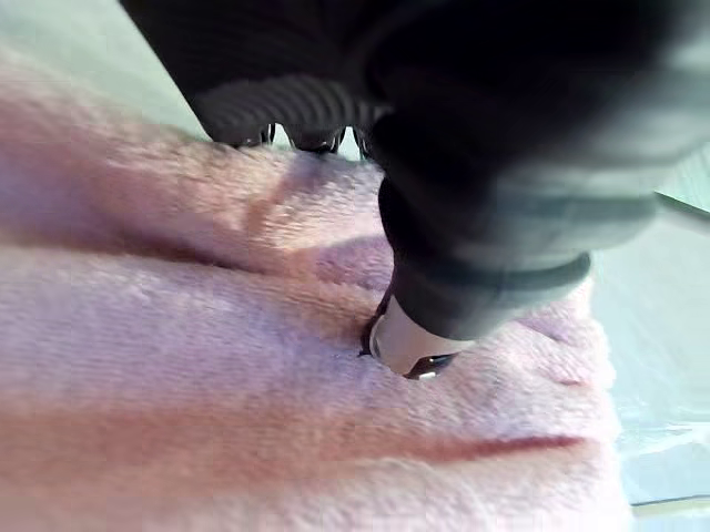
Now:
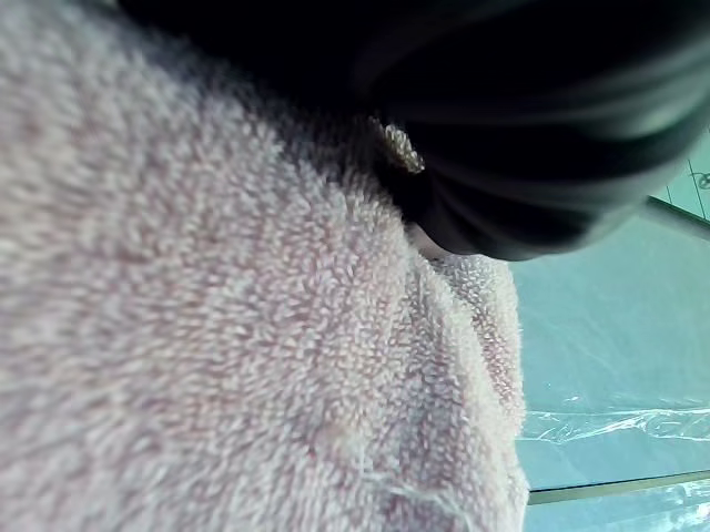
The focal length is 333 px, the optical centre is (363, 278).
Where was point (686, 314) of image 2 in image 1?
out of view
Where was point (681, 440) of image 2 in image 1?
out of view
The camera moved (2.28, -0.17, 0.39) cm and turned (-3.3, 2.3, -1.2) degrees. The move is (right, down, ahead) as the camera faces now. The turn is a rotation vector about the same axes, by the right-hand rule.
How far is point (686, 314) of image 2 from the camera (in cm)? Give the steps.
Match in image 1: out of view, so can't triangulate
Depth by eye ≈ 27.9 cm
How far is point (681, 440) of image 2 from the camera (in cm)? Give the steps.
Match in image 1: out of view, so can't triangulate
Depth by eye ≈ 23.9 cm
